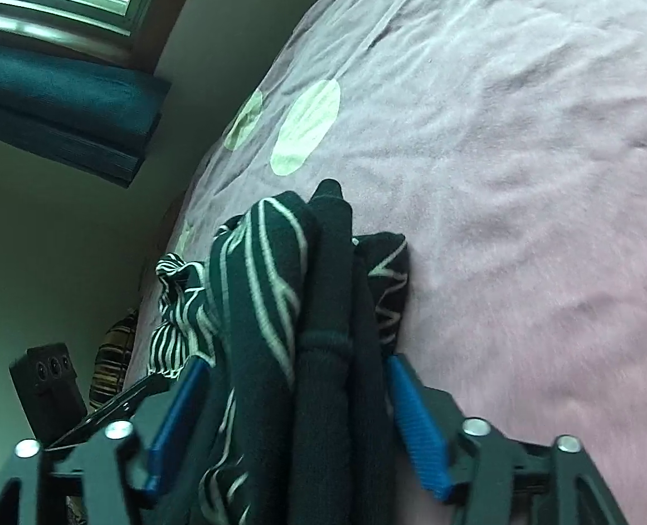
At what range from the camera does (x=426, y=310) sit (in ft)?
0.40

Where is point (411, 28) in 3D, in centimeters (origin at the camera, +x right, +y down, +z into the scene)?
(6.1, -15.3, 18.0)

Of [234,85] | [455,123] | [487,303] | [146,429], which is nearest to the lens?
[146,429]

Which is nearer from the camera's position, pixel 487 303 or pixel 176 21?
pixel 487 303

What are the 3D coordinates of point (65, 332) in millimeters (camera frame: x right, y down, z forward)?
(-910, 246, 935)

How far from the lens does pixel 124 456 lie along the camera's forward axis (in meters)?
0.06

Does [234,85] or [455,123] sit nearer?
[455,123]

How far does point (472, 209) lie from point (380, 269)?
0.139 feet

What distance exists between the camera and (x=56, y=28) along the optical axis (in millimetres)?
482

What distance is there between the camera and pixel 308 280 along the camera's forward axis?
0.10 m

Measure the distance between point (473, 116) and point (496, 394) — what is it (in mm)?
110

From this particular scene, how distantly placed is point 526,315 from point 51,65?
905 mm

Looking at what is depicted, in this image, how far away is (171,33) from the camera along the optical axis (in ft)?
1.70

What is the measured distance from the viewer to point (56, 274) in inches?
37.46

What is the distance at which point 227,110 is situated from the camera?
0.68m

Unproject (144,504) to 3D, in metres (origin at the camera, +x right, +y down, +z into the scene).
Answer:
(-0.038, 0.053, 0.053)

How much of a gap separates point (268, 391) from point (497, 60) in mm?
161

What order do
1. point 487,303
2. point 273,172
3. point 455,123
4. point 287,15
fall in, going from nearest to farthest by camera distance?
1. point 487,303
2. point 455,123
3. point 273,172
4. point 287,15

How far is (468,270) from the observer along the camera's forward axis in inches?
4.44

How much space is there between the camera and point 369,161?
0.603 feet

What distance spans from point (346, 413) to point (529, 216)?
8.4 centimetres

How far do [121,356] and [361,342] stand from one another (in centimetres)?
90.2

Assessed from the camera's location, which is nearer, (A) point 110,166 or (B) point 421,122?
(B) point 421,122
